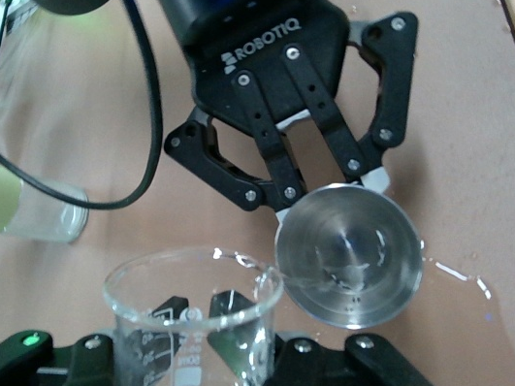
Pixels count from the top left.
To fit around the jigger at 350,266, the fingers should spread 4.8 cm.
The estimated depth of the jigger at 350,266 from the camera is 13.5 cm.
